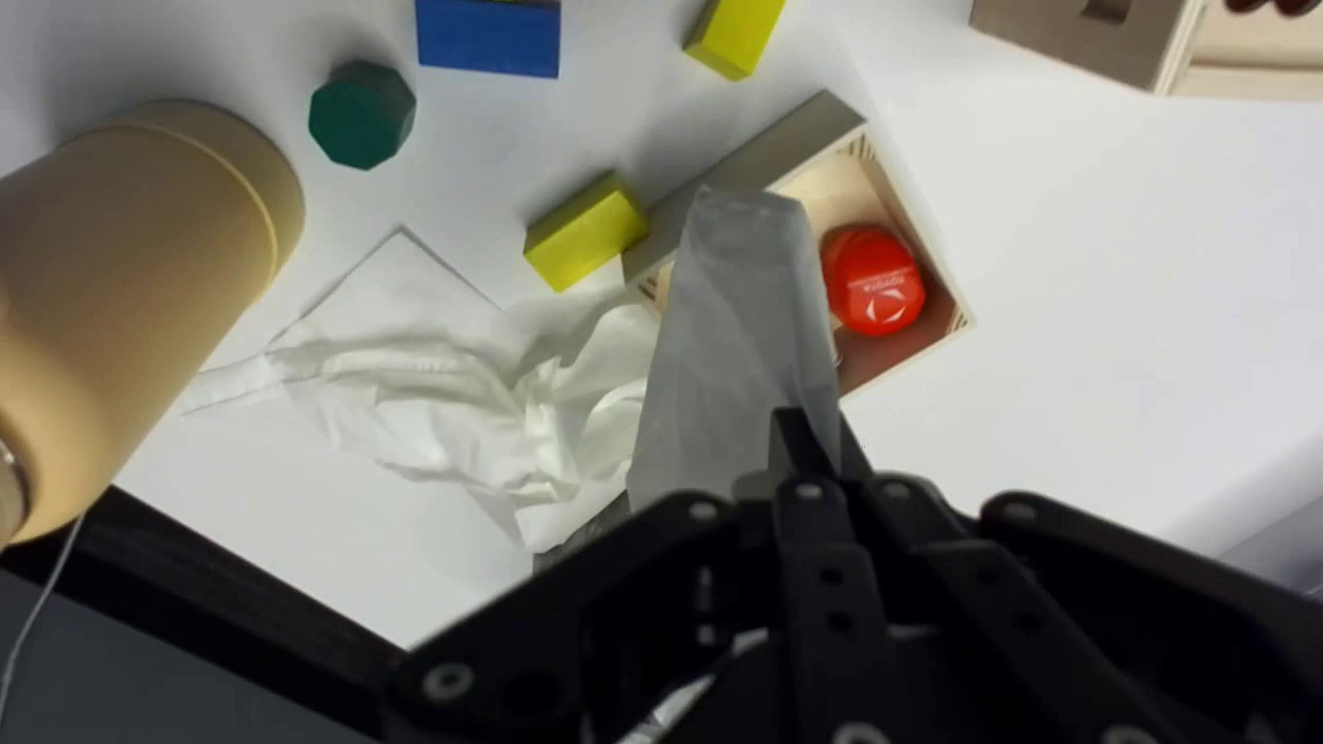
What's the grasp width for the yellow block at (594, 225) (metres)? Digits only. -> 0.036
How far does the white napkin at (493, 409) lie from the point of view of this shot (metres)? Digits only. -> 0.398
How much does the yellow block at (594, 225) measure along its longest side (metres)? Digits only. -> 0.062
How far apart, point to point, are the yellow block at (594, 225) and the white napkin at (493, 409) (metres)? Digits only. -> 0.109
